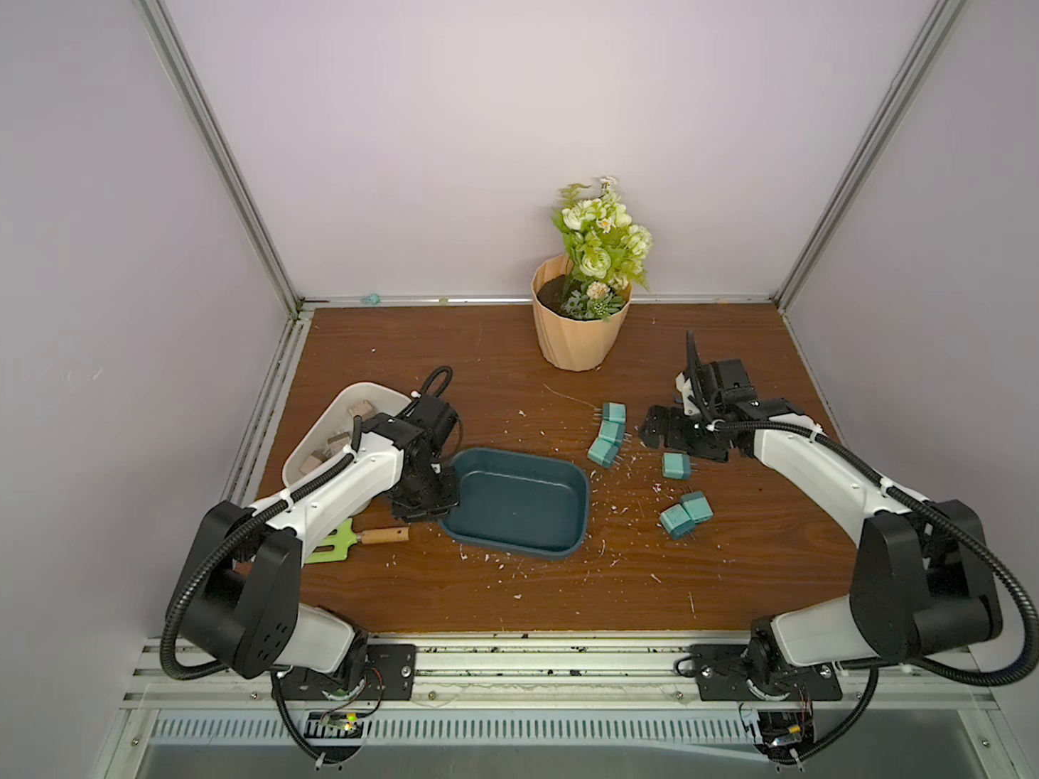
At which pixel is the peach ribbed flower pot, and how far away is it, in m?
(567, 341), 0.999 m
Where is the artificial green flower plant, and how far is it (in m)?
(607, 253), 0.924 m
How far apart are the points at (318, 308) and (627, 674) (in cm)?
100.4
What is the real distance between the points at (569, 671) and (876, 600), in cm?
46.8
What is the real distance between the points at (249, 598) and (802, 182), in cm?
112.5
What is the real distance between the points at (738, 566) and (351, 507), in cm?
65.7
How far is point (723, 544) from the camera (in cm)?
86.7
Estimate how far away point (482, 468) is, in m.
0.943
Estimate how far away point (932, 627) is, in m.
0.432
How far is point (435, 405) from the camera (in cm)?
72.8
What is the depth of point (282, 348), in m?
1.219
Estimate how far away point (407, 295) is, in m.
1.288
